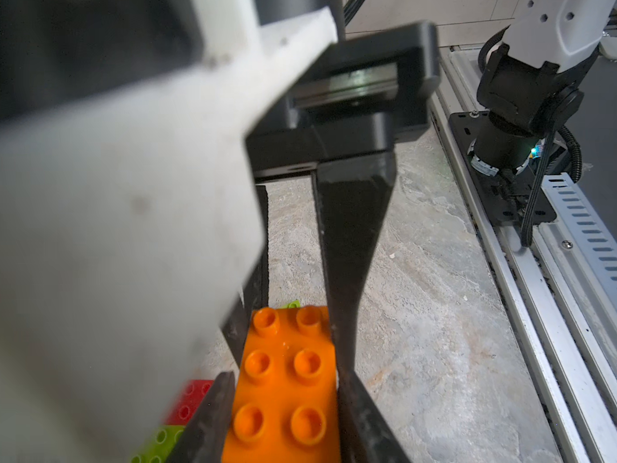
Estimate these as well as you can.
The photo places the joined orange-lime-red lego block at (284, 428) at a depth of 8 cm.
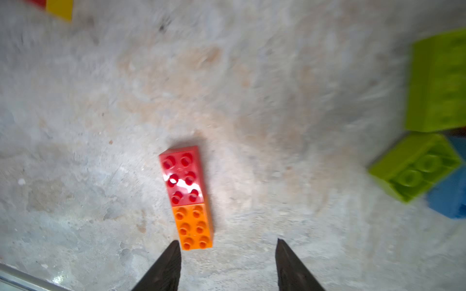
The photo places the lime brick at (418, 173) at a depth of 13 cm.
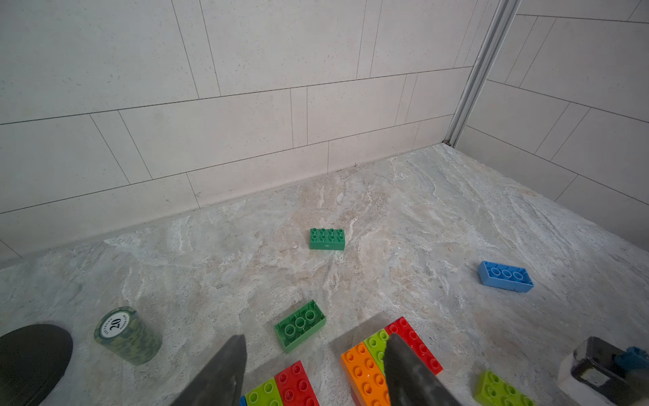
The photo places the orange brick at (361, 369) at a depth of 24 cm.
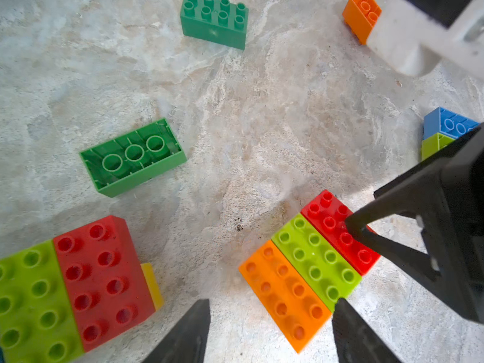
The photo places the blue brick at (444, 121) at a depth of 22 cm.
